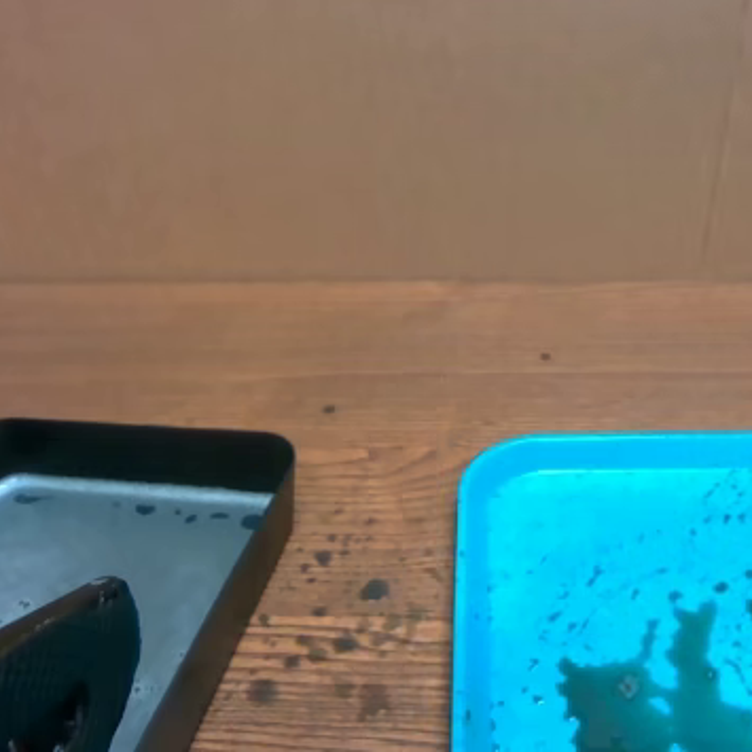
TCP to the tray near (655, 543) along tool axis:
18.8 cm
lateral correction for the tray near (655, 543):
right
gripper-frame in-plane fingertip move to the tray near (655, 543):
8.8 cm right, 14.5 cm down
